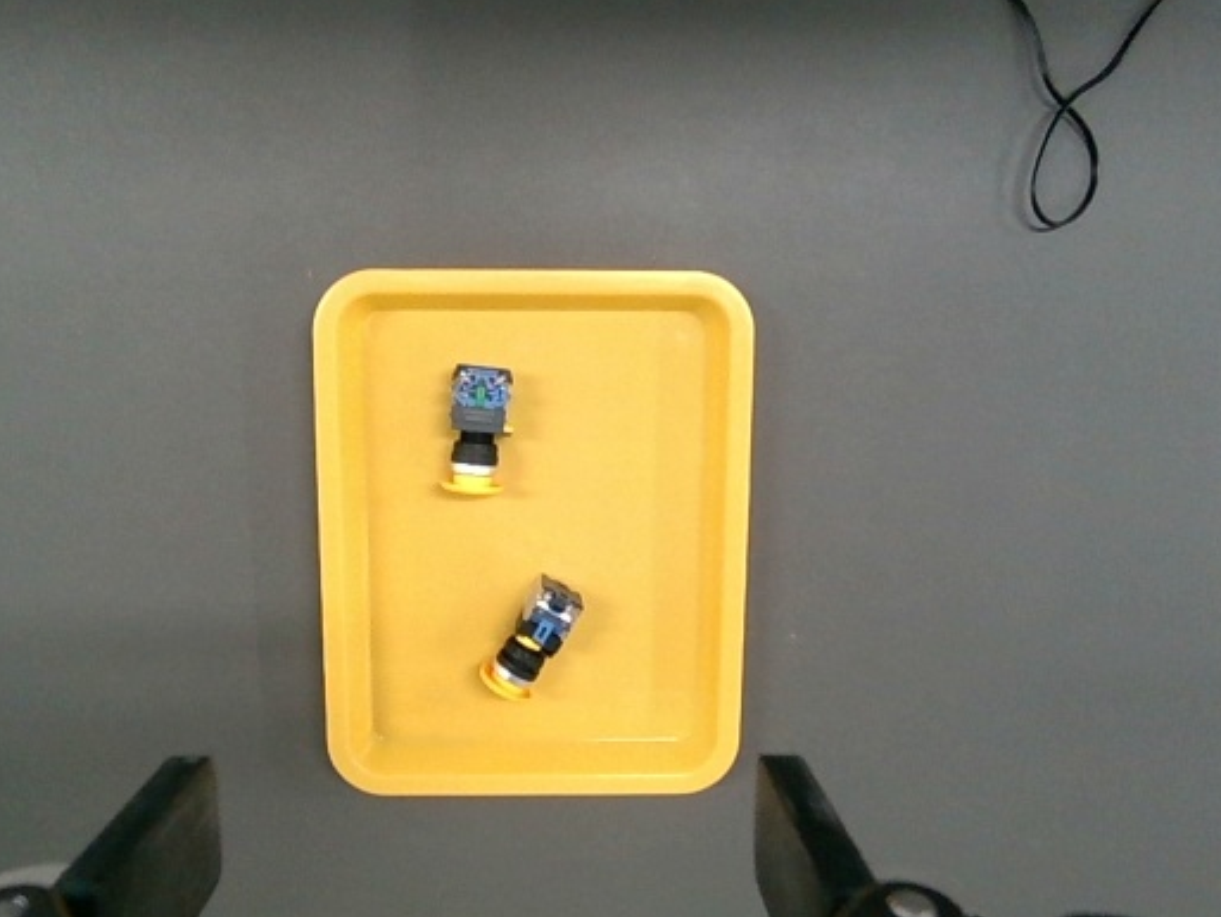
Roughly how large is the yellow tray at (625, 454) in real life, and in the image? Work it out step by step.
Real size ≈ 33.0 cm
Opposite edges: (533, 272), (533, 792)
Size in the image = 792 - 272 = 520 px
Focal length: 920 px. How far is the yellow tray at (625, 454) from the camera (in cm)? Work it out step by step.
Depth = focal length · real size / size in the image = 920 · 33.0 / 520 = 58.4 cm
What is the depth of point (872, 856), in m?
0.63
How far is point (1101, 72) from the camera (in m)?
0.56
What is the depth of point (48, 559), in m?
0.60
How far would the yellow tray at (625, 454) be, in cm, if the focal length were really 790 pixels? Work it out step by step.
Depth = focal length · real size / size in the image = 790 · 33.0 / 520 = 50.1 cm
